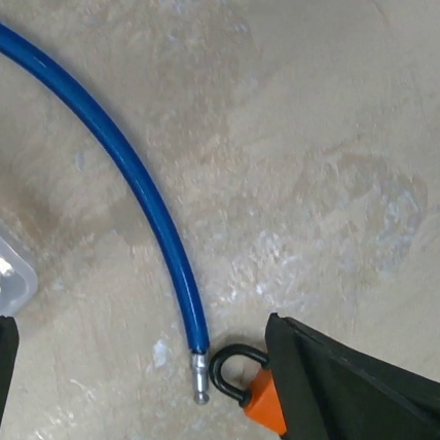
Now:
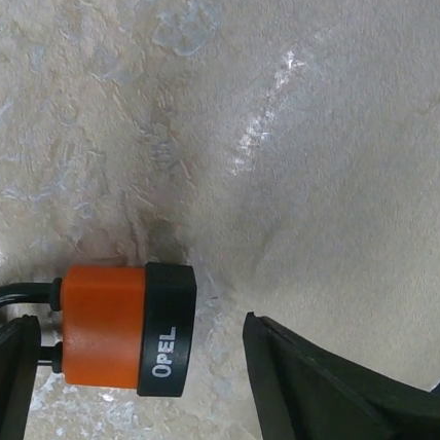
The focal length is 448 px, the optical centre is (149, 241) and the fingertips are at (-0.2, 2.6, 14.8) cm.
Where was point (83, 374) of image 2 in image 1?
[258, 416]
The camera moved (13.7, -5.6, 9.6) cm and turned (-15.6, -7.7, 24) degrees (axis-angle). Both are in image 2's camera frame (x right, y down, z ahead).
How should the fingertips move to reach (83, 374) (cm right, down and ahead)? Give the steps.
Same point in image 1: (258, 416)
Lens distortion: small
Corrected for the turn = (258, 416) rotated by (15.6, 7.7, -24) degrees = (353, 224)
Disparity in x = 353 - 83 = 270 px
Pixels from centre = 353 - 149 = 204 px
Depth = (focal length * move right - pixels from centre * move ahead) / disparity = (448 * 13.7 - 204 * 9.6) / 270 = (6137.6 - 1958.4) / 270 = 4179.2 / 270 = 15.5 cm
Right of the camera = (x - centre x) * depth / focal length = (83 - 149) * 15.5 / 448 = -2.3 cm
Down from the camera = (y - centre y) * depth / focal length = (374 - 241) * 15.5 / 448 = 4.6 cm
Offset = (right, down, depth) - fingertips = (-2.3, 4.6, 15.5) - (-0.2, 2.6, 14.8) = (-2.1, 2.0, 0.7) cm
Between the fingers? no
